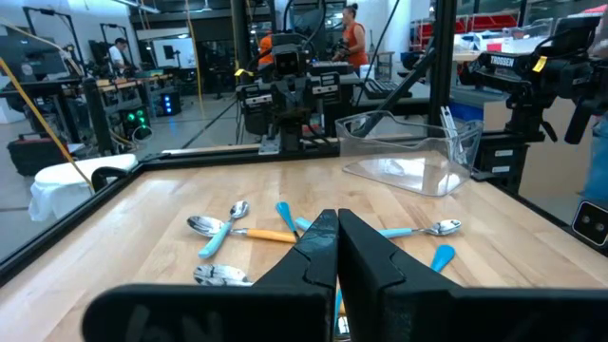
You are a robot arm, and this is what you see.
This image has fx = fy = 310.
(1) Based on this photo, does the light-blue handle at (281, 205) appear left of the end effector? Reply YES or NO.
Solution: YES
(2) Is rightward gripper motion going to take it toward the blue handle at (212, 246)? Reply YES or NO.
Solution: NO
